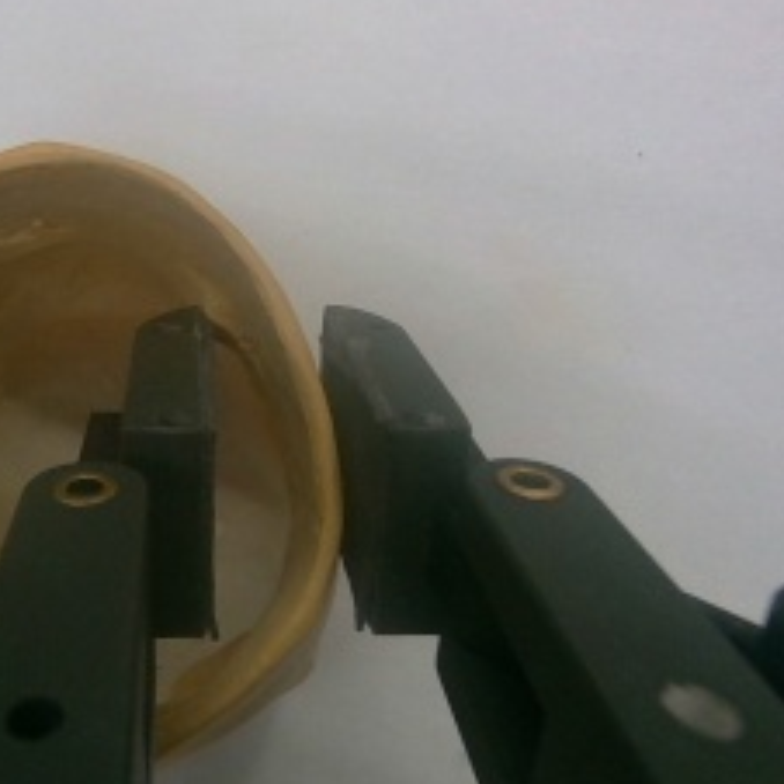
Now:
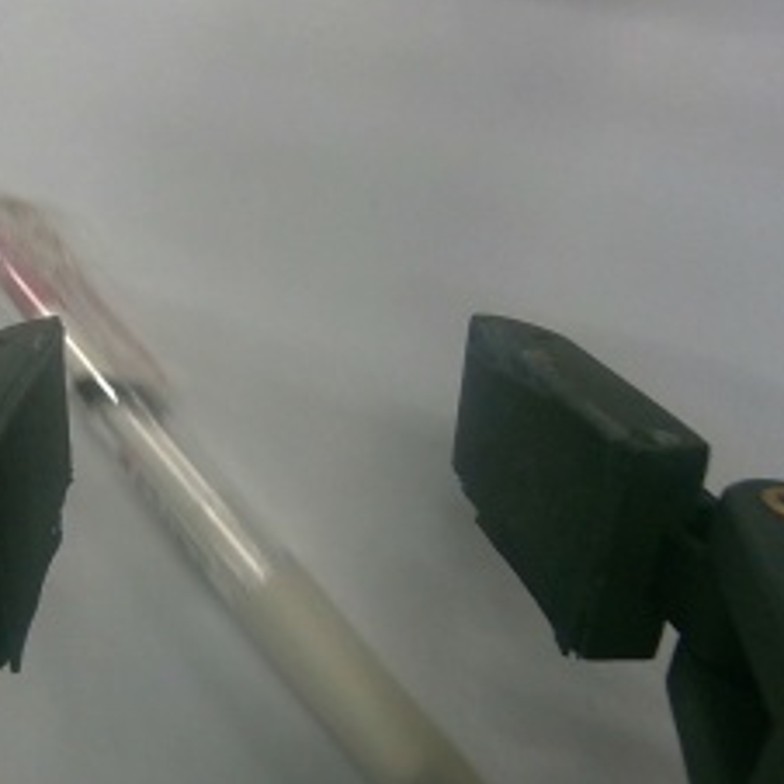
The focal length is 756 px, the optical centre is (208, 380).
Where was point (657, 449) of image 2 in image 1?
on the gripper
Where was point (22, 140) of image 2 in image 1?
out of view
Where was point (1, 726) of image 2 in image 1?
out of view
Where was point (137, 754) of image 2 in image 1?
out of view
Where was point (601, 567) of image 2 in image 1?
on the gripper
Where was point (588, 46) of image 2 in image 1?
out of view
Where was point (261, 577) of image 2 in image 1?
out of view
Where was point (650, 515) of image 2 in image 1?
on the gripper
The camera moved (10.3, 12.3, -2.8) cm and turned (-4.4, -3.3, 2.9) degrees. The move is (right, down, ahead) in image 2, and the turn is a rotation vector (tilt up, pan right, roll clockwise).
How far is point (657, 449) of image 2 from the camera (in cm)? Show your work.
Same point in image 1: it moves with the camera, so can't triangulate
Depth by eye ≈ 7.0 cm
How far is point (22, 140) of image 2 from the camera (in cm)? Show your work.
Same point in image 1: out of view, so can't triangulate
Depth by eye ≈ 15.2 cm
